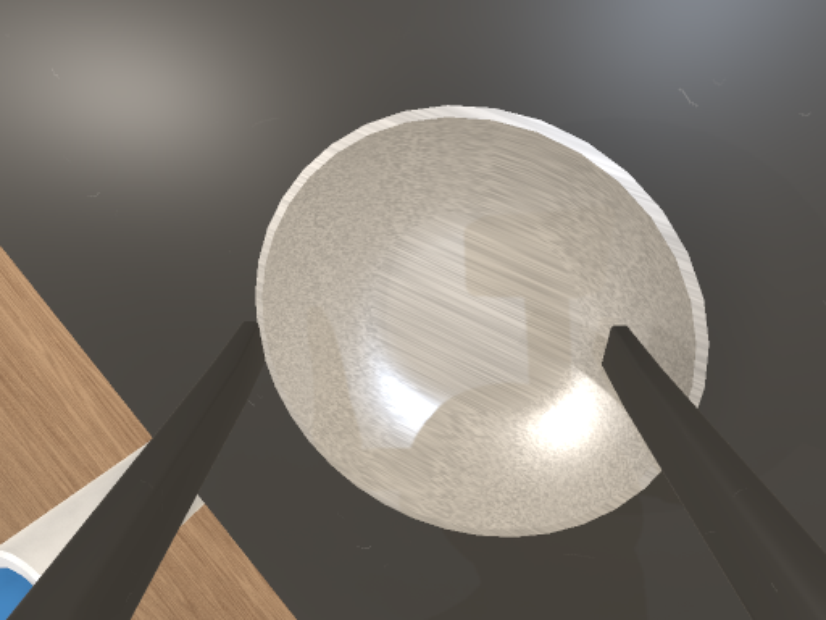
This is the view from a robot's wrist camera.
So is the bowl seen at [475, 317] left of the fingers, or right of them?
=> right
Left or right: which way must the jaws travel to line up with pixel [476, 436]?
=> right
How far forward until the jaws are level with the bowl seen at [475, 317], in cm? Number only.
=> 3.7
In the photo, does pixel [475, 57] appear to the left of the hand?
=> No
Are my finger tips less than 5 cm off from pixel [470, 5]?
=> No
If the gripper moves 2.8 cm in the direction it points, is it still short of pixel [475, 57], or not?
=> Yes
